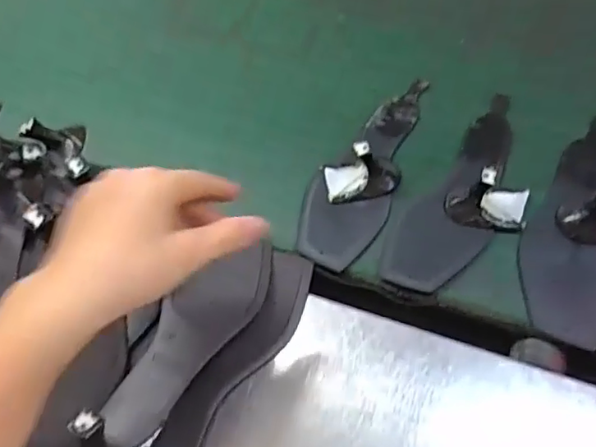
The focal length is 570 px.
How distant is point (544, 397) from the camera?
0.404 metres

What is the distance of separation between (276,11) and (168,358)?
0.463 meters

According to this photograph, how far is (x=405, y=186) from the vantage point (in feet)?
1.763

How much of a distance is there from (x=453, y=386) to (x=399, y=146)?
24.8 centimetres

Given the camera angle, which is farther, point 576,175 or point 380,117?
point 380,117

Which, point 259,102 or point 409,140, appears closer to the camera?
point 409,140

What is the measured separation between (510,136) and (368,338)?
258 mm

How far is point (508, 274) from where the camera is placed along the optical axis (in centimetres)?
47.4

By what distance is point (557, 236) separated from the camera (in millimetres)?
484

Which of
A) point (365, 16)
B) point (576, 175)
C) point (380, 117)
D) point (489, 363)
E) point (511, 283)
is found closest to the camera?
point (489, 363)

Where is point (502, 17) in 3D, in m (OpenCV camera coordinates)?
(0.242, -0.244, 0.662)

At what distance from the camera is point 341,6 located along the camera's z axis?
2.331 feet

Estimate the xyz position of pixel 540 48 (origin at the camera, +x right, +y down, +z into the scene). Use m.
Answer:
(0.275, -0.199, 0.631)

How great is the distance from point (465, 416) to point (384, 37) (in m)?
0.454

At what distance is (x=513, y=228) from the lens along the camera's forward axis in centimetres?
49.1

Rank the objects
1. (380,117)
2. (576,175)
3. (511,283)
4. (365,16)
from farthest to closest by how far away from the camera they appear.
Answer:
(365,16), (380,117), (576,175), (511,283)

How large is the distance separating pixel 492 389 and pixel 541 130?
10.90 inches

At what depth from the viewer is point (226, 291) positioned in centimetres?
46.4

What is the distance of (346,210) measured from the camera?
53.2 centimetres

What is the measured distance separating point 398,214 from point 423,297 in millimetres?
86

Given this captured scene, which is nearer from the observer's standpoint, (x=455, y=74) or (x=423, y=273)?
(x=423, y=273)

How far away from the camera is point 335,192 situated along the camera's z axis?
53.7cm

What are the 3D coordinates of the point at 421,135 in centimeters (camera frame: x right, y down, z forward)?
(12.5, -8.8, 57.0)
